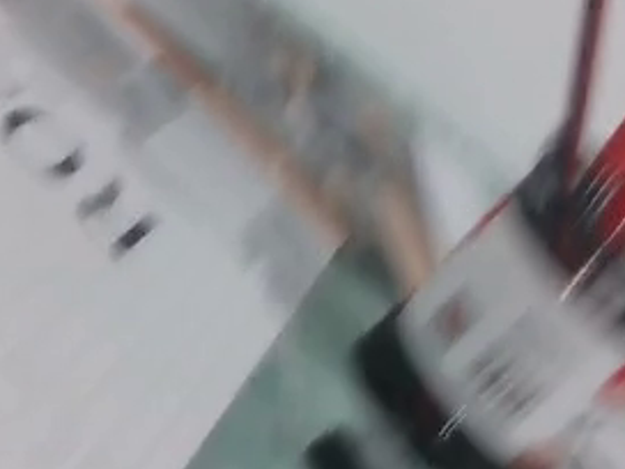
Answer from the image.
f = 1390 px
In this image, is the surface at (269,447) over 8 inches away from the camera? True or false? True.
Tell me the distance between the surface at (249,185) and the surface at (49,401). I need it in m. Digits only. 0.177
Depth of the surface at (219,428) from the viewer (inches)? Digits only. 15.9
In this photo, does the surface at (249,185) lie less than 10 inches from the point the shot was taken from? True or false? False.
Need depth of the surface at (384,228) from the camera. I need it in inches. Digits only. 24.7
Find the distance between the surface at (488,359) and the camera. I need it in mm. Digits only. 472
